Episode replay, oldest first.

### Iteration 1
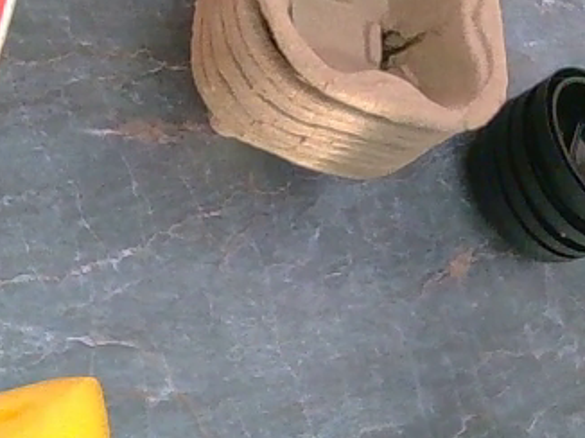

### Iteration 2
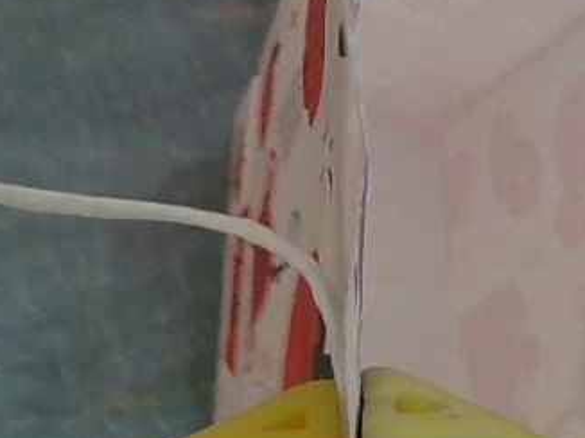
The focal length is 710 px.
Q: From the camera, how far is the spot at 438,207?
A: I'd say 13.3 inches.
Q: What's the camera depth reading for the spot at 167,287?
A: Its depth is about 14.1 inches.
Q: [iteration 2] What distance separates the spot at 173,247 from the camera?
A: It's about 14.2 inches away.
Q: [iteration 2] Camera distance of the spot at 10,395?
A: It's roughly 13.1 inches from the lens.
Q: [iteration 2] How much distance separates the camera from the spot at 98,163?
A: The depth is 14.1 inches.
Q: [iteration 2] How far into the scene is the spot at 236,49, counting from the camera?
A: That's 15.2 inches.
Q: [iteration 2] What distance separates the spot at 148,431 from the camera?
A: Roughly 13.6 inches.
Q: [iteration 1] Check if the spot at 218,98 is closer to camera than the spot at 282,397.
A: yes
